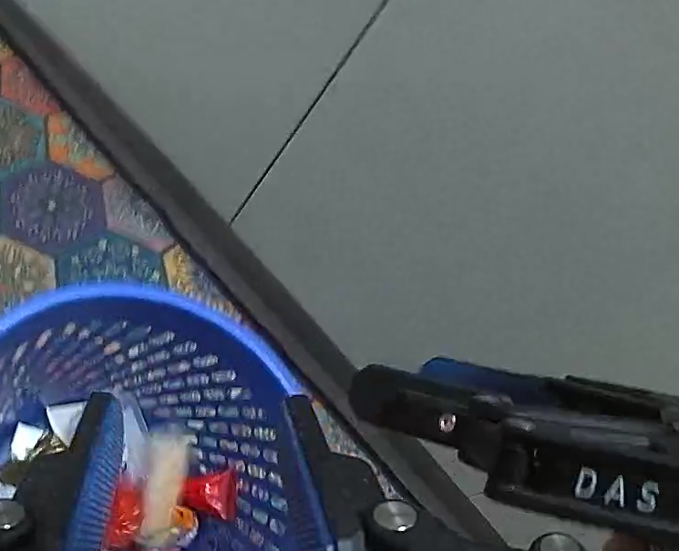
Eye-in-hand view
The z-distance from the camera to the blurred pale wrapper seen at 166,474 is 46.4 centimeters.
Relative to the spot at pixel 60,479, the spot at pixel 562,270 is further back by 37.6 centimeters.
Of the blue perforated basket seen at 114,295 and the spot at pixel 39,126, the camera is closer to the blue perforated basket seen at 114,295.
The depth of the spot at pixel 266,130 is 54.2 centimeters.
The actual distance between the spot at pixel 39,126 and the blurred pale wrapper seen at 166,474 is close to 50.8 centimeters.
Of the spot at pixel 48,56 and the red wrapper seen at 213,490, the lower depth value goes to the red wrapper seen at 213,490.
The depth at the spot at pixel 401,350 is 60.8 centimeters.
